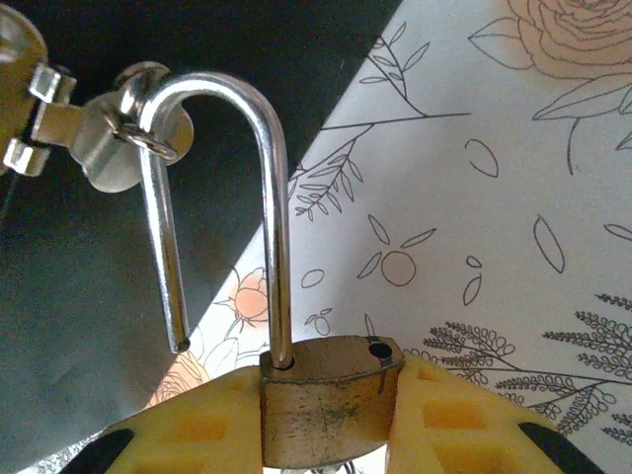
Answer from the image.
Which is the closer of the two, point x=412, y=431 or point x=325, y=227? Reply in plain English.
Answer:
Closer: point x=412, y=431
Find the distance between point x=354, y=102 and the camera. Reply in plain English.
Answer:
Roughly 10.6 cm from the viewpoint.
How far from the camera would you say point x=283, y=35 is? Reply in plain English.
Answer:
It's roughly 11.0 cm from the lens.
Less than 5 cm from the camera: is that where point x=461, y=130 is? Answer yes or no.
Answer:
no
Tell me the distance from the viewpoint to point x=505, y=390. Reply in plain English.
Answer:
Roughly 9.0 cm from the viewpoint.
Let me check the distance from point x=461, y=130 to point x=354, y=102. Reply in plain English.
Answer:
About 3.0 cm apart.
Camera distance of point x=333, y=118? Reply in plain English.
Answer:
Depth: 10.8 cm.
